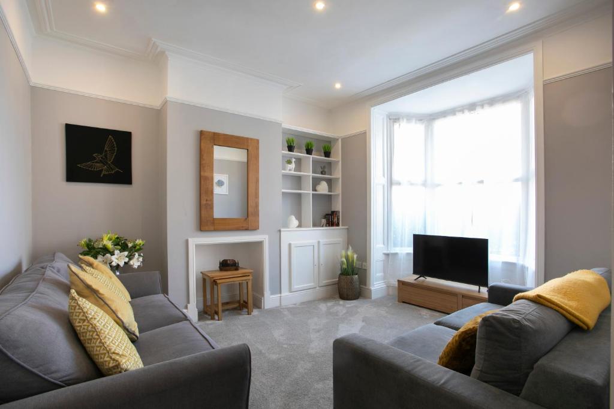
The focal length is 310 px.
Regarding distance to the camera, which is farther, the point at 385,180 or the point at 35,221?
the point at 385,180

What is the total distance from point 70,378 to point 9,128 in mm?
1888

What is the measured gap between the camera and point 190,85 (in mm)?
3434

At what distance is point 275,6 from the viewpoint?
2566 millimetres

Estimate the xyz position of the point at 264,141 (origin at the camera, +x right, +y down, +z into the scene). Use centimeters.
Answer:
(-55, -81, 396)

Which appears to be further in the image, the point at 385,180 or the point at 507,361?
the point at 385,180

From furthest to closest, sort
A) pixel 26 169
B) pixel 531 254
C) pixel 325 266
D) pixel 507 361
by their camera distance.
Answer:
pixel 325 266
pixel 531 254
pixel 26 169
pixel 507 361

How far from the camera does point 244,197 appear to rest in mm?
3791

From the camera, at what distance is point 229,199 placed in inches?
145

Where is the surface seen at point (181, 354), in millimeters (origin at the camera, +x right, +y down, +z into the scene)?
(-641, 768, 1582)

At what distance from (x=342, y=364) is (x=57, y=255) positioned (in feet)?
7.68

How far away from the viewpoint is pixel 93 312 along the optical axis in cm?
125

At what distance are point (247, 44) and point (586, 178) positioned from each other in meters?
3.32

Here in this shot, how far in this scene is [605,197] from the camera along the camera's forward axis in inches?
97.0

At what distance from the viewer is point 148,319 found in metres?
2.13

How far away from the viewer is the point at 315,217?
4.80 meters

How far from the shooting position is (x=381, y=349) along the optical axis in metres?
1.34

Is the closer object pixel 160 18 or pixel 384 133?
pixel 160 18

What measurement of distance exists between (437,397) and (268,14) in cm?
293

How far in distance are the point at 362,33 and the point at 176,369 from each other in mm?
3081

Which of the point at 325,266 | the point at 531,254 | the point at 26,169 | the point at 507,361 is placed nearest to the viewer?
the point at 507,361

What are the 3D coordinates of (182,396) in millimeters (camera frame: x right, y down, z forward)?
(-450, 693, 1115)

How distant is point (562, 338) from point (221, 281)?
9.63 ft
